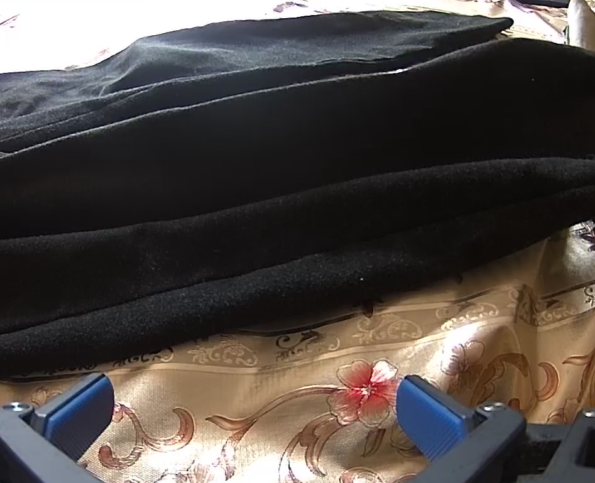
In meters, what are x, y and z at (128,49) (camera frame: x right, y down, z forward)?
(-0.162, -0.191, 0.413)

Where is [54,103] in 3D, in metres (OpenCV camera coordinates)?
(-0.199, -0.119, 0.342)

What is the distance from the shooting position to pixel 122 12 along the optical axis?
1.831ft

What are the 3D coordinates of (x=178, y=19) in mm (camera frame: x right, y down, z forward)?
(-136, -268, 503)

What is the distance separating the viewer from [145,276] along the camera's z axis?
15.6 cm

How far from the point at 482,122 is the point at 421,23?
300 millimetres

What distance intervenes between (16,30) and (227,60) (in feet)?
1.405

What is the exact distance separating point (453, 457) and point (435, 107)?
0.167 meters

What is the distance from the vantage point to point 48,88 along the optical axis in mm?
369

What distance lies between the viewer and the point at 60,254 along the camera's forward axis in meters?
0.155

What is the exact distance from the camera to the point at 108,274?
0.509ft

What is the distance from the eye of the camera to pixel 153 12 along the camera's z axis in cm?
54.1

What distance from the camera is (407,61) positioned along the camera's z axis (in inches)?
14.64

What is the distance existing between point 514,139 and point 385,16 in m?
0.314

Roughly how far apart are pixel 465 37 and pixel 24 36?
547 millimetres

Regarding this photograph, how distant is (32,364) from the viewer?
143mm

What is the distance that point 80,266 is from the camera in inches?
6.09
